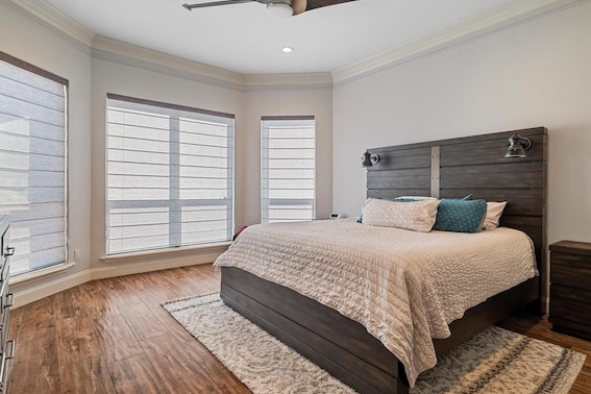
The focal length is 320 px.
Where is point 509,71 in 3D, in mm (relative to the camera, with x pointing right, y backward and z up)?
(2038, -3008, 1198)

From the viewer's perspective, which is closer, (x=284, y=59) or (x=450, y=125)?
(x=450, y=125)

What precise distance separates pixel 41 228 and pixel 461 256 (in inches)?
149

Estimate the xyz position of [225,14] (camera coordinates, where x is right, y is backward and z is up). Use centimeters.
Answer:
(-69, -320, 182)

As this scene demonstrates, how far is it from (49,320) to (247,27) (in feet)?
10.9

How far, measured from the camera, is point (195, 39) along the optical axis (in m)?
3.77

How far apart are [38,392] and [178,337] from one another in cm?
83

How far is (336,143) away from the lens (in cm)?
483

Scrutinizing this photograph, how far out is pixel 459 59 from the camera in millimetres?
3383

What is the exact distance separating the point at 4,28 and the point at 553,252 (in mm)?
4907

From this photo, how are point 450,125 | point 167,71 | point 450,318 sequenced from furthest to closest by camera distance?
1. point 167,71
2. point 450,125
3. point 450,318

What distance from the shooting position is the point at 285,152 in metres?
4.97

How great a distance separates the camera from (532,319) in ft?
8.78

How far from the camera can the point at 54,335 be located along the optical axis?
2.45 metres

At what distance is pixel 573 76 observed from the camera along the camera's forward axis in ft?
8.60

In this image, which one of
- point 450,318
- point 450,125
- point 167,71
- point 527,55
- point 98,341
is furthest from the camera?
point 167,71

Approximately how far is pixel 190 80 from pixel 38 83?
5.77 feet

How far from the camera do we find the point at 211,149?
4.77 m

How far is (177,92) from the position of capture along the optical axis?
14.5 feet

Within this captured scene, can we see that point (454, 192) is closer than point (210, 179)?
Yes

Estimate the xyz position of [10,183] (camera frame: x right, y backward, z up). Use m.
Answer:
(-2.58, -2.97, 0.12)

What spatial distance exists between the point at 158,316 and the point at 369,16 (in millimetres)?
3451

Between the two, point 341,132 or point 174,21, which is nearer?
point 174,21
